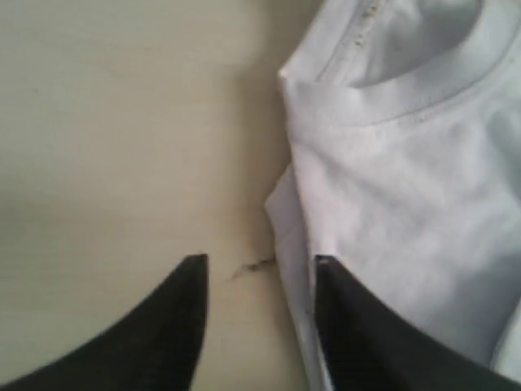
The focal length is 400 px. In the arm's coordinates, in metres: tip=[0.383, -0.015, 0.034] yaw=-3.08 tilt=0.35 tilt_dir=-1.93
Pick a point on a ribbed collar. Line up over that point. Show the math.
Ribbed collar: pixel (415, 90)
Spot straight below the gripper: (244, 246)
Error right in the image ≈ 0.080 m
Error up in the image ≈ 0.069 m
Image right, in the arm's axes = (cos(yaw), sin(yaw)) = (cos(-3.08), sin(-3.08)) = (-0.998, -0.062)
Image up, in the arm's axes = (-sin(yaw), cos(yaw)) = (0.062, -0.998)
Move = error right * image right + error up * image up = 0.080 * (-0.998, -0.062) + 0.069 * (0.062, -0.998) = (-0.076, -0.074) m
Goal = tip + move = (0.383, -0.015) + (-0.076, -0.074) = (0.307, -0.089) m
Distance to move = sqrt((-0.076)^2 + (-0.074)^2) = 0.106 m
Lined up before the move (within 0.02 m)? 0.106 >= 0.02, so no
